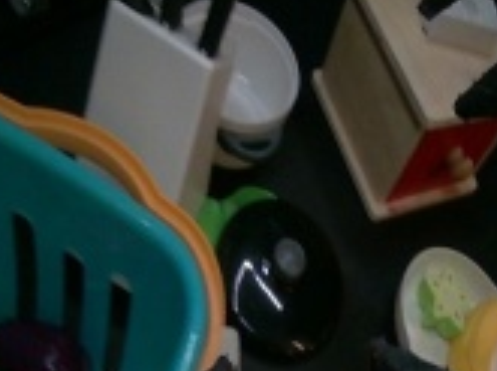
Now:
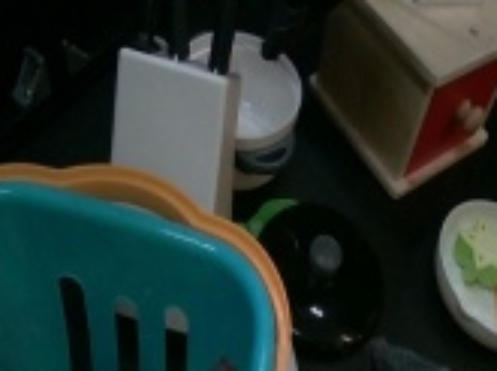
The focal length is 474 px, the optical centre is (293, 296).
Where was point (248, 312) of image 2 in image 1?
[184, 307]
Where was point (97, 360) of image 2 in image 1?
[41, 300]
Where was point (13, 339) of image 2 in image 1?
out of view
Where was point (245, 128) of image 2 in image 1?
[235, 105]
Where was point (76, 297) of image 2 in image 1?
[27, 235]
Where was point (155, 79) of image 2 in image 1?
[143, 41]
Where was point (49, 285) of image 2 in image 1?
[1, 215]
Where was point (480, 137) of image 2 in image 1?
[469, 184]
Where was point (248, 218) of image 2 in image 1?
[223, 197]
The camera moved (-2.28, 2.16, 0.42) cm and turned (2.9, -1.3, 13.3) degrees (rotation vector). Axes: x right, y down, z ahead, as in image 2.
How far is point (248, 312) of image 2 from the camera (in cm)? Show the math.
In image 1: (184, 307)
Lens distortion: small
With the camera's turn undone = (184, 307) rotated by (-2.9, 1.3, -13.3) degrees = (203, 354)
Shift in x = 203 - 248 = -45 px
Pixels from centre = 203 - 293 = -90 px
Depth = (focal length * move right - pixels from centre * move ahead) / shift = (474 * (-2.28) - (-90) * 0.42) / (-45) = (-1080.72 - (-37.8)) / (-45) = -1042.92 / (-45) = 23.2 cm
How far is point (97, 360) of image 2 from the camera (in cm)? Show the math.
In image 1: (41, 300)
Lens distortion: small, but non-square pixels can throw off triangulation
Depth by eye ≈ 28.2 cm
